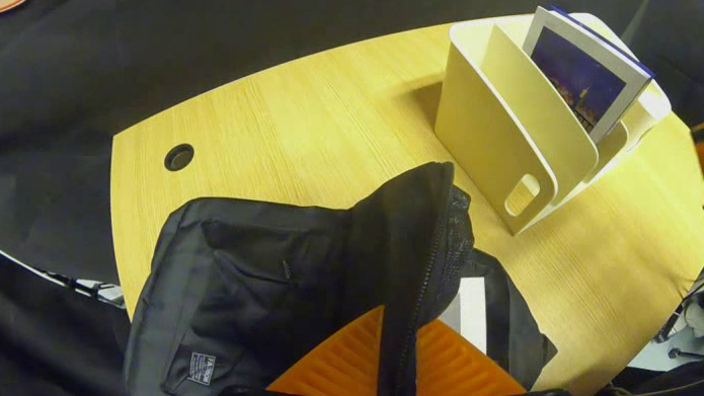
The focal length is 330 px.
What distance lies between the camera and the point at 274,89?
53.7 centimetres

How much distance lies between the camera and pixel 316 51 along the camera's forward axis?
56.1cm

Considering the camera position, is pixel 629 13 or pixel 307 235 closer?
pixel 307 235

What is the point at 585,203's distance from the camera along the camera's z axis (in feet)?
1.335

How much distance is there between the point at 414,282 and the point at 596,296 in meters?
0.392

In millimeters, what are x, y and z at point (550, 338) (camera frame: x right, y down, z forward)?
(246, 210, 321)

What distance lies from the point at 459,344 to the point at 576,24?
0.389 meters

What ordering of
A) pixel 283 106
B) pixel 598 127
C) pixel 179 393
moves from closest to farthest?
1. pixel 179 393
2. pixel 598 127
3. pixel 283 106

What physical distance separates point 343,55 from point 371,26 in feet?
0.275

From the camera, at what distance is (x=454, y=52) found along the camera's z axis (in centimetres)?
32.4

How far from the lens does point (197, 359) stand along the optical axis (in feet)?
0.904

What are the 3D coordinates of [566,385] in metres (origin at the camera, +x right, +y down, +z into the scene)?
(0.267, 0.286, 0.285)

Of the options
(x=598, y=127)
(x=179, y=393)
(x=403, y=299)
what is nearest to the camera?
(x=403, y=299)

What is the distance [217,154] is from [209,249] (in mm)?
204

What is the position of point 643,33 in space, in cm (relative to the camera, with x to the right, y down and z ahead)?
(77.9, -51.1, 49.4)

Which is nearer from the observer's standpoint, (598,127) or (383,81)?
(598,127)

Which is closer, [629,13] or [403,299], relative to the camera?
[403,299]

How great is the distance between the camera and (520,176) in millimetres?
321

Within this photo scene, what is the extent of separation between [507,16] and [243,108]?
67.0 cm

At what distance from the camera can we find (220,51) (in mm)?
463

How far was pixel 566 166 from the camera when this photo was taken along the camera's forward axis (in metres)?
0.329

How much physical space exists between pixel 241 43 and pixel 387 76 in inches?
10.54

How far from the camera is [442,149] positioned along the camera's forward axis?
464 millimetres
